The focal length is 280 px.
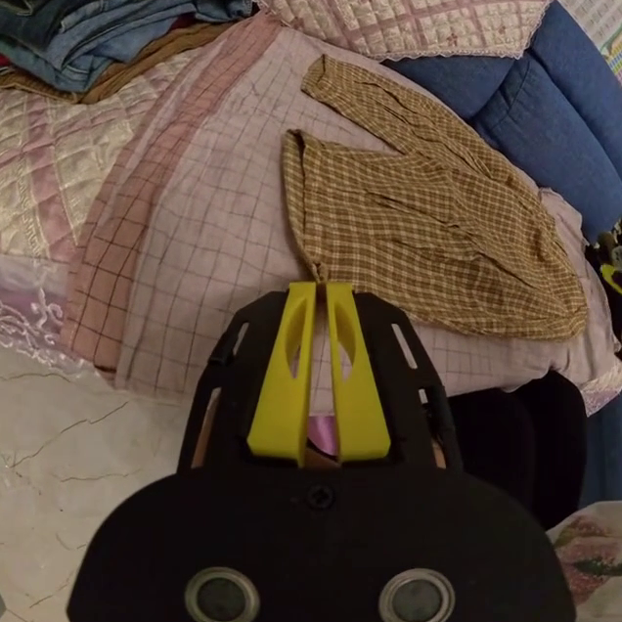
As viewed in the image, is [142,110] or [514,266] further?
[514,266]

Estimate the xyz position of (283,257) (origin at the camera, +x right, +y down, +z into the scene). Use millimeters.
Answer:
(-32, -61, 312)

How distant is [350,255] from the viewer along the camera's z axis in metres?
0.333

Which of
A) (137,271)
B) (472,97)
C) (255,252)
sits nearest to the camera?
(137,271)

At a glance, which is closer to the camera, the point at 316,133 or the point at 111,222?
the point at 111,222

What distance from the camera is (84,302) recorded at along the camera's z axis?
0.226 meters

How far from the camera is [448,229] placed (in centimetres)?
41.5

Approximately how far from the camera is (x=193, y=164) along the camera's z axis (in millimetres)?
303

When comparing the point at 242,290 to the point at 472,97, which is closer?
the point at 242,290

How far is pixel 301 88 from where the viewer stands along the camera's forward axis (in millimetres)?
464

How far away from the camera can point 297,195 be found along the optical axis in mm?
338

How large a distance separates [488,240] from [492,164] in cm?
41.1

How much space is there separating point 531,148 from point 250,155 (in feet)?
4.093

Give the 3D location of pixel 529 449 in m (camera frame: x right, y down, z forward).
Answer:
(0.341, 0.230, 0.325)

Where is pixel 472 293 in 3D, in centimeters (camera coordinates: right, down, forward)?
(26.0, -2.4, 39.9)

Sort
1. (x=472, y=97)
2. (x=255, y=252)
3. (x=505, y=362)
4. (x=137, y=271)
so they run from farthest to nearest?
(x=472, y=97) → (x=505, y=362) → (x=255, y=252) → (x=137, y=271)

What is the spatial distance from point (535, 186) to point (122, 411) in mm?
1998

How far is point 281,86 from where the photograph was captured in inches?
17.34

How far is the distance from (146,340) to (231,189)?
0.663ft

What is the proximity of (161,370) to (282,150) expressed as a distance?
1.101ft

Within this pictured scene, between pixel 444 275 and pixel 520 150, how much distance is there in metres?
1.056

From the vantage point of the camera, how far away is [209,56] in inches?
16.06

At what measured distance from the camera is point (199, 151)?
31.2cm
